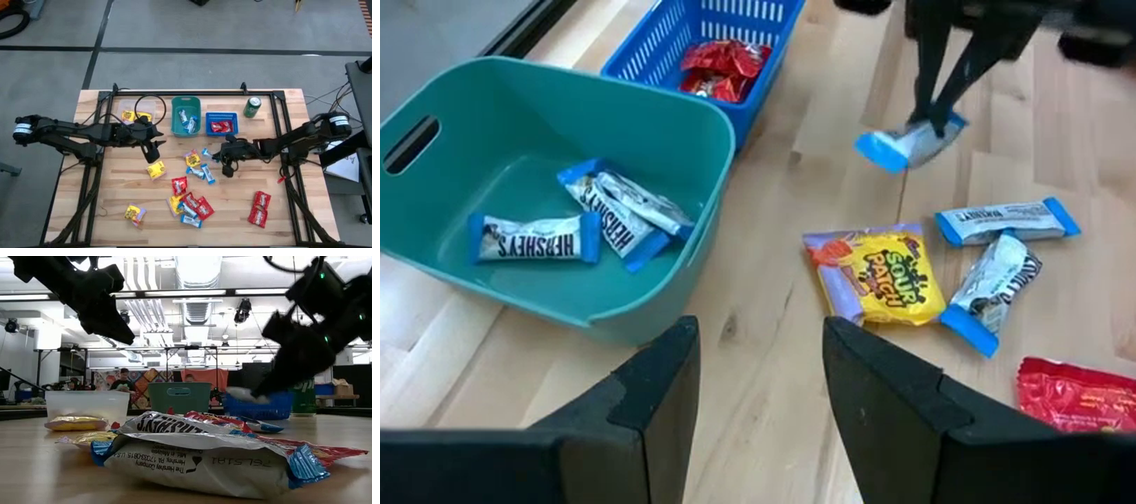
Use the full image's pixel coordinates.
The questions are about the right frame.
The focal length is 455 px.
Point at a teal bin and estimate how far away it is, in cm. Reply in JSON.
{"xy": [536, 196], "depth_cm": 32.8}
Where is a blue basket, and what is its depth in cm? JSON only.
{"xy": [688, 41], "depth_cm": 41.3}
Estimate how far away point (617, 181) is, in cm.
30.1
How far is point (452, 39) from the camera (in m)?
1.895
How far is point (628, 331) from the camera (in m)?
0.225
